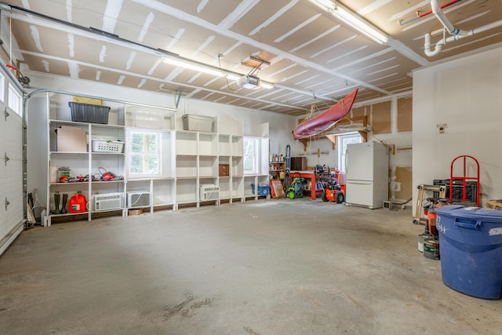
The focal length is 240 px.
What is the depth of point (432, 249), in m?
2.846
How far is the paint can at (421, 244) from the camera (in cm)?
304.3
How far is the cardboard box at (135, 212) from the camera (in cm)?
552.3
